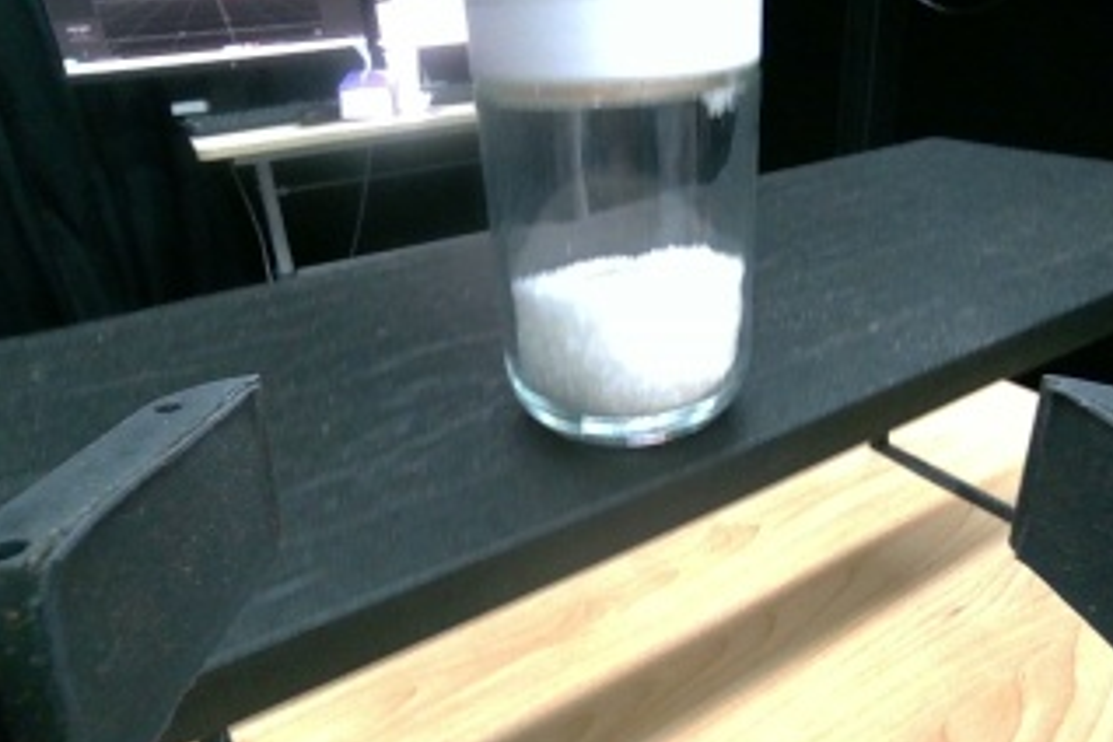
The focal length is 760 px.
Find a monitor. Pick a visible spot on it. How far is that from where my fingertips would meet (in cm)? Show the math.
Where the fingertips would meet: at (632, 412), depth ≈ 11.4 cm
Monitor: at (155, 5), depth ≈ 147.7 cm
Ahead = object depth - fingertip depth = 147.7 - 11.4 = 136.3 cm
Right of the fingertips ≈ -81.8 cm
Down from the fingertips ≈ -70.8 cm
Distance = sqrt(ahead^2 + right^2 + down^2) = sqrt(136.3^2 + (-81.8)^2 + (-70.8)^2) = 174.0 cm
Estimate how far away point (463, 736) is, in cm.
35.7
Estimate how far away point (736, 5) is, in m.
0.139
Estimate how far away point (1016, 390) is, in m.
0.614
